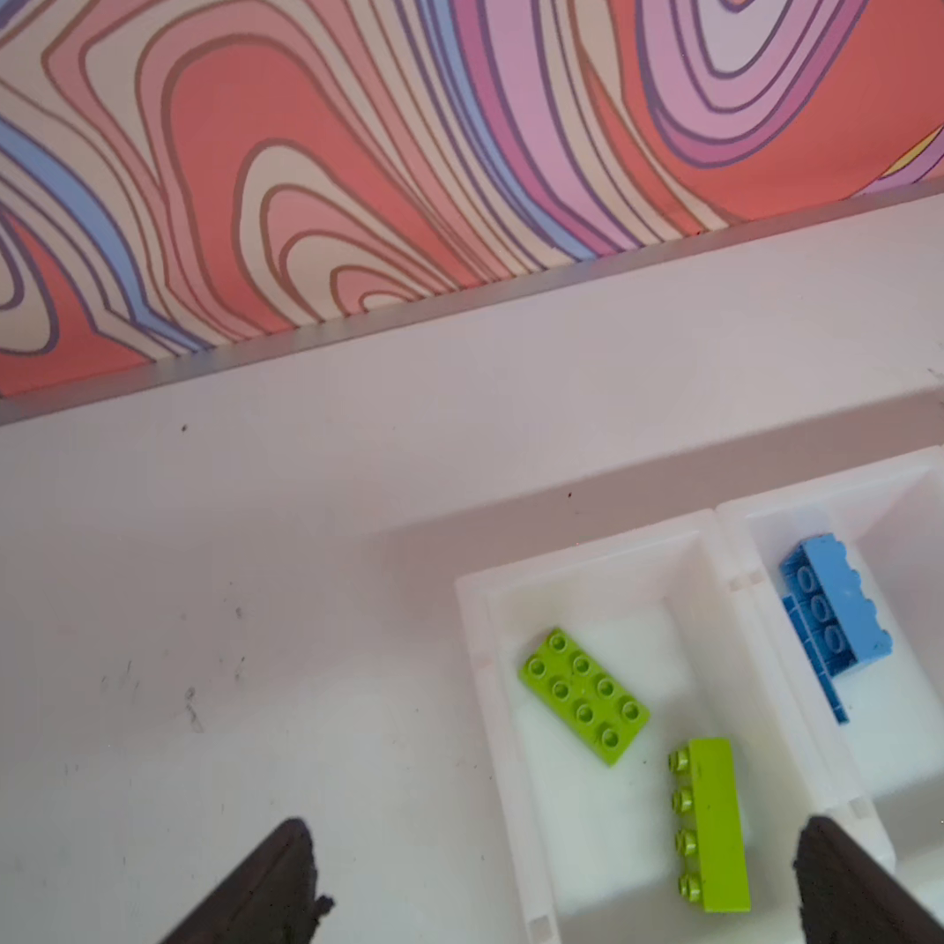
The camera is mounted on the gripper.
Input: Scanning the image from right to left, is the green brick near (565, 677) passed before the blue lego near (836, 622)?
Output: no
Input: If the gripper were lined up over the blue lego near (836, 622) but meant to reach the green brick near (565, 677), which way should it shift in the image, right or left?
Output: left
